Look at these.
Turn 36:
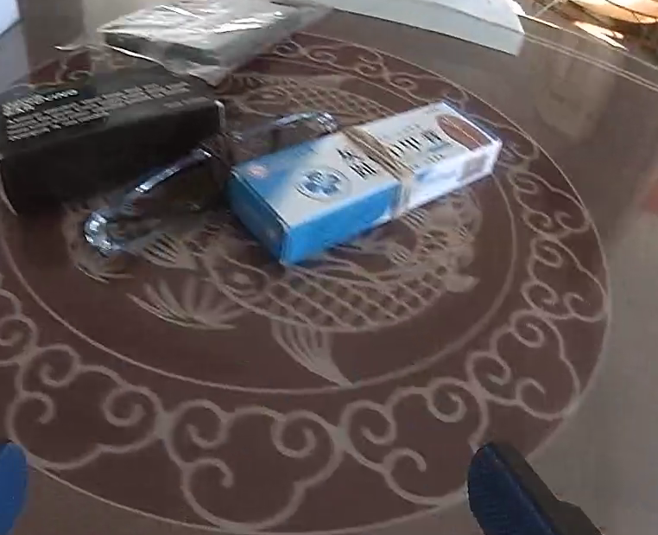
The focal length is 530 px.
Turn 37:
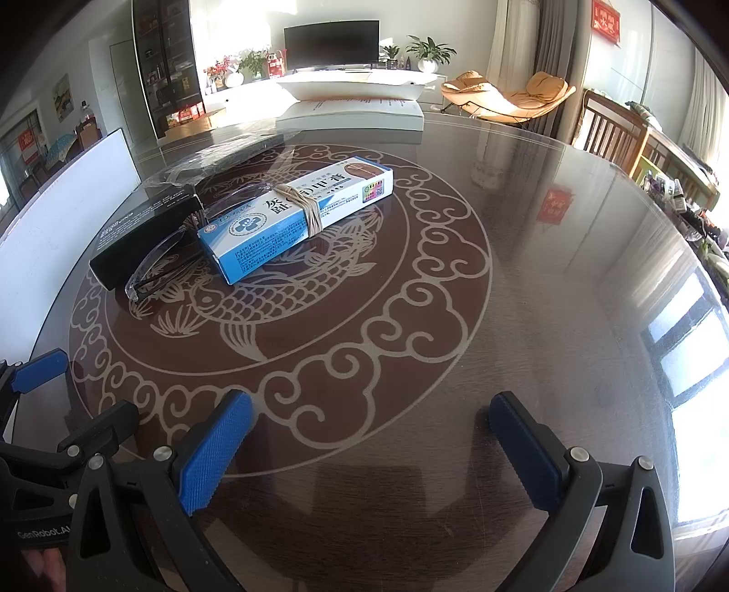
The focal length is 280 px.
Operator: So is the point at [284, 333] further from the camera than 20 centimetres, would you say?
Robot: nope
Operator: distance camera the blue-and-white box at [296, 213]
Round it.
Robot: about 16 centimetres
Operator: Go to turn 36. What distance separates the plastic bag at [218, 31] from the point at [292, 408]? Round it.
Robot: about 21 centimetres
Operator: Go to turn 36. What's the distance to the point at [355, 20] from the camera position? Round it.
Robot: about 40 centimetres
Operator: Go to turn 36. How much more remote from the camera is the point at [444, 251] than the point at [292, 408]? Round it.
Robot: about 6 centimetres
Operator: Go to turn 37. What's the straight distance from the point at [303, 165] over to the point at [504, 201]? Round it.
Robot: about 20 centimetres
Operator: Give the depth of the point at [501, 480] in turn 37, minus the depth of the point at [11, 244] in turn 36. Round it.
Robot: -10 centimetres
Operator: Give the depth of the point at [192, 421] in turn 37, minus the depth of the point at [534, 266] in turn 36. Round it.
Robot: -13 centimetres
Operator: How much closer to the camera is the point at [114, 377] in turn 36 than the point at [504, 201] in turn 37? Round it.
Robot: 5 centimetres
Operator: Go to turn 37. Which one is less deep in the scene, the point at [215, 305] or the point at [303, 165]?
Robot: the point at [215, 305]
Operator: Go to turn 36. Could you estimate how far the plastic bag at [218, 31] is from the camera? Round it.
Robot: about 27 centimetres
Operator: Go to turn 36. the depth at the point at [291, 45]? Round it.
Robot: about 34 centimetres
